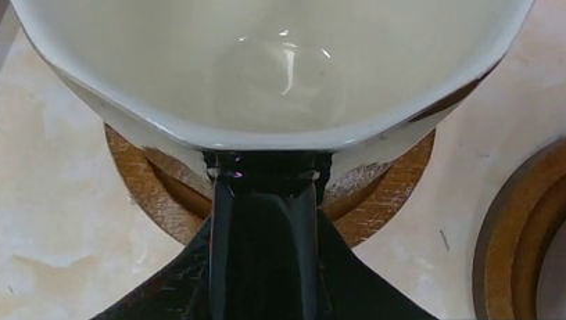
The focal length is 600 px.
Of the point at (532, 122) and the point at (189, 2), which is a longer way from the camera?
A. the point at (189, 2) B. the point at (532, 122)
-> B. the point at (532, 122)
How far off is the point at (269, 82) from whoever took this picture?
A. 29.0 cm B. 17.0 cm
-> B. 17.0 cm
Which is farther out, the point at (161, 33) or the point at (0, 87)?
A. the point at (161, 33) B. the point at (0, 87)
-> B. the point at (0, 87)
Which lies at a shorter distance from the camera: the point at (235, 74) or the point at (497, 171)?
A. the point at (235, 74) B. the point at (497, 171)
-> A. the point at (235, 74)
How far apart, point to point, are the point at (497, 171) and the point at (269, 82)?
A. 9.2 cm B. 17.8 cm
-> A. 9.2 cm
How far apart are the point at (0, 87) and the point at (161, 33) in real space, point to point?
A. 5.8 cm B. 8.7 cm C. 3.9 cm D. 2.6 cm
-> B. 8.7 cm
